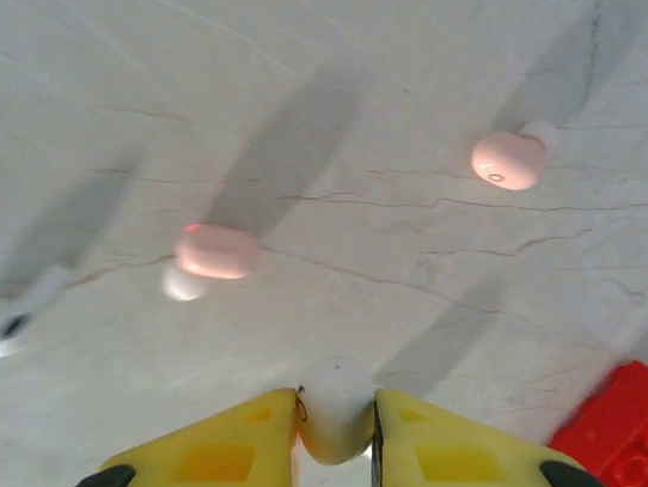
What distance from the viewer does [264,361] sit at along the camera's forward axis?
0.495 ft

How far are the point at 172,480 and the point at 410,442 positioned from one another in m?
0.03

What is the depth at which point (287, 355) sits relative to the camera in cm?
15.2

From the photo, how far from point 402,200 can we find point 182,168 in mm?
66

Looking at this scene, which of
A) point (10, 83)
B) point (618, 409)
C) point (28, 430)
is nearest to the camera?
point (10, 83)

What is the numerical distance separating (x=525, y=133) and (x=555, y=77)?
0.073 feet

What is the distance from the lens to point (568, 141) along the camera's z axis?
0.15 metres

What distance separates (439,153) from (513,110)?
27mm

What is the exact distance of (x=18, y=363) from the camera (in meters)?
0.14

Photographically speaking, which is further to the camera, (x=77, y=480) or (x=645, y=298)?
(x=645, y=298)

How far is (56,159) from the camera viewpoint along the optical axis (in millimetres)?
126

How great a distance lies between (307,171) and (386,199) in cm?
2.6

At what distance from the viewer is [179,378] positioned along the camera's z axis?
0.483 feet

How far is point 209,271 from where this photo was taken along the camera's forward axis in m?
0.13

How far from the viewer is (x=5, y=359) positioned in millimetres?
137

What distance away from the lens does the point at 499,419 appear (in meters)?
0.17

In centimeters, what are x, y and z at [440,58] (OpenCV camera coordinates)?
(3.5, -5.5, 13.8)

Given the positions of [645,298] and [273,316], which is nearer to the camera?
[273,316]

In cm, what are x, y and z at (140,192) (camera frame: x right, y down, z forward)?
(-5.2, -1.4, 13.2)

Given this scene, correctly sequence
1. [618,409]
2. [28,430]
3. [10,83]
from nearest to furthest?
[10,83] → [28,430] → [618,409]

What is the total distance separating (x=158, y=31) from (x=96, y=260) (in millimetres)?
65

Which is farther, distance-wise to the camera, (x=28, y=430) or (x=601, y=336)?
(x=601, y=336)

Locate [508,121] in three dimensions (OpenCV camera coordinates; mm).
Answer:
(58, -38, 146)
